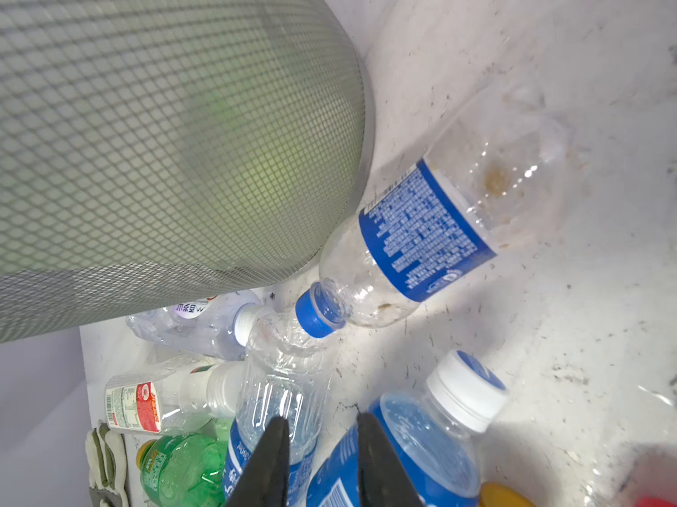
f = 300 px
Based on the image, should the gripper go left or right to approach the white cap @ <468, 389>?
right
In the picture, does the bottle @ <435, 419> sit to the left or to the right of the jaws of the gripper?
right
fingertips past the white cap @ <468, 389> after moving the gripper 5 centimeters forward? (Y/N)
Y
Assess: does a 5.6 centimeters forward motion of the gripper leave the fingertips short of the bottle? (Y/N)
N
